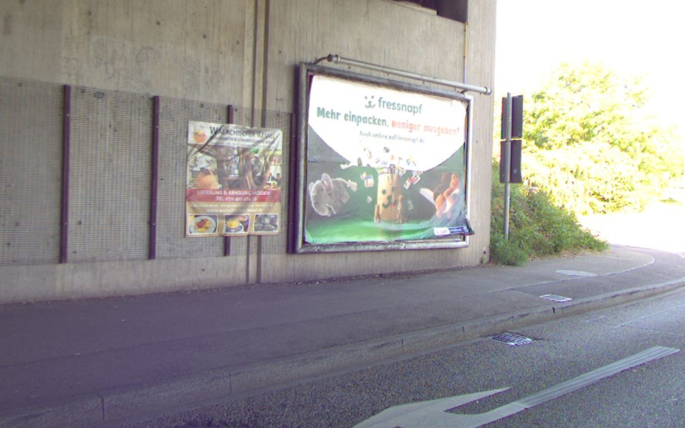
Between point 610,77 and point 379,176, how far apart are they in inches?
2326

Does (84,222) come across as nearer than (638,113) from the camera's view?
Yes

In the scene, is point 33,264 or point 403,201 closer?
point 33,264

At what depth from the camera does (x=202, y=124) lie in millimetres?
8535

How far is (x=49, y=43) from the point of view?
733 centimetres

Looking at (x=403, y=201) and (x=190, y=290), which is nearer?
(x=190, y=290)

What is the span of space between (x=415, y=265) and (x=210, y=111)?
4.56 meters

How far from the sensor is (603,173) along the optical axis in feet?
159

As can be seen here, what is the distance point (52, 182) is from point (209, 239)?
2.10 meters

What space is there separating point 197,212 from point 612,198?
46394mm

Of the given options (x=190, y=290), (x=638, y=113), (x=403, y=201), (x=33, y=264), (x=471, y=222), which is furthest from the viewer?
(x=638, y=113)

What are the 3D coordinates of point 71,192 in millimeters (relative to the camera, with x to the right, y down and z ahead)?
(-3183, -251, 7587)

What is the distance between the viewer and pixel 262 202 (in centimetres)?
915

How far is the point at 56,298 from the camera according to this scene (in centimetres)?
747

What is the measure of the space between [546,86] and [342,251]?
184 ft

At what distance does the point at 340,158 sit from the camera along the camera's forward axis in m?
9.82

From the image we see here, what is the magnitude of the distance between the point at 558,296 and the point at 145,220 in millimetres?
5733

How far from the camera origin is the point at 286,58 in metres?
9.32

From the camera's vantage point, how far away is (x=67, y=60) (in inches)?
294

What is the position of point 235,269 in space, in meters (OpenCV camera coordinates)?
(-1.48, 0.74, 8.94)

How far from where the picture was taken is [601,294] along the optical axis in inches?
368

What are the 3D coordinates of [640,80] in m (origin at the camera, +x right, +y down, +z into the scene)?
(27.91, -12.01, 58.34)

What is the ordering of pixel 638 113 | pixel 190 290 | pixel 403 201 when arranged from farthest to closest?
pixel 638 113 > pixel 403 201 > pixel 190 290
